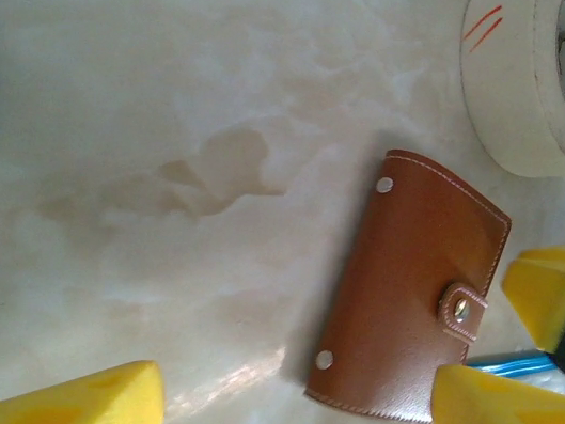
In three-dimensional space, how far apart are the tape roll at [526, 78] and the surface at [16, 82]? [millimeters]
About 192 mm.
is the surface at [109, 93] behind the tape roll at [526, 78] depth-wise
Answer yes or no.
No.
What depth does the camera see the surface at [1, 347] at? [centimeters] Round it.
12 cm from the camera.
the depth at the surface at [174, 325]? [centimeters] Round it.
Depth: 14 cm.
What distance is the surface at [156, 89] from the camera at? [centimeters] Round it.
I'd say 14 cm.
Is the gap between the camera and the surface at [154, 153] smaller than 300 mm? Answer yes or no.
Yes.
